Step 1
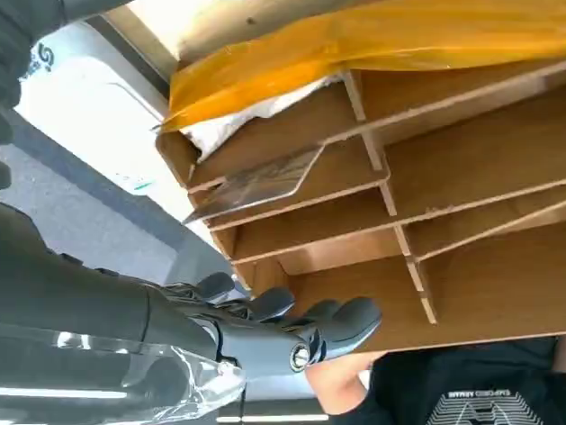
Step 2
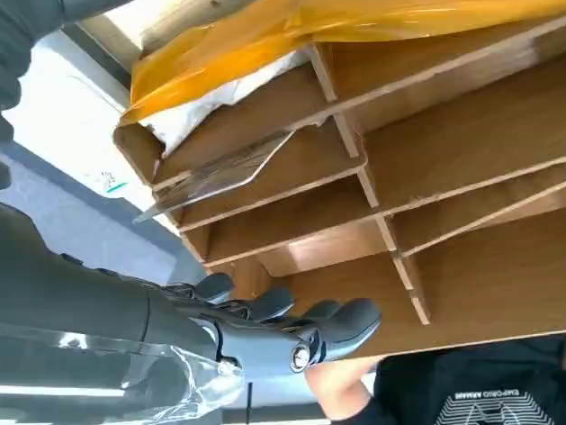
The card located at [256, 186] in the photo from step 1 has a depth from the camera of 16.3 centimetres.
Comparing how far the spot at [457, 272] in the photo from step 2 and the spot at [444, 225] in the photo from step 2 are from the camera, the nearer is the spot at [444, 225] in the photo from step 2.
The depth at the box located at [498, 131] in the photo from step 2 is 16.9 centimetres.
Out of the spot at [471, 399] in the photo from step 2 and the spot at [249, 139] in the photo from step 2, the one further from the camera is the spot at [471, 399] in the photo from step 2.
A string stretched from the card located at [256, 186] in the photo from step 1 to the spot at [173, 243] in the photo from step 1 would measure 182.7 centimetres.
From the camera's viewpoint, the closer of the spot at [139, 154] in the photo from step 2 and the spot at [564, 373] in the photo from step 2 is the spot at [139, 154] in the photo from step 2.
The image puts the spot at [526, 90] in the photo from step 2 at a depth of 17.3 centimetres.
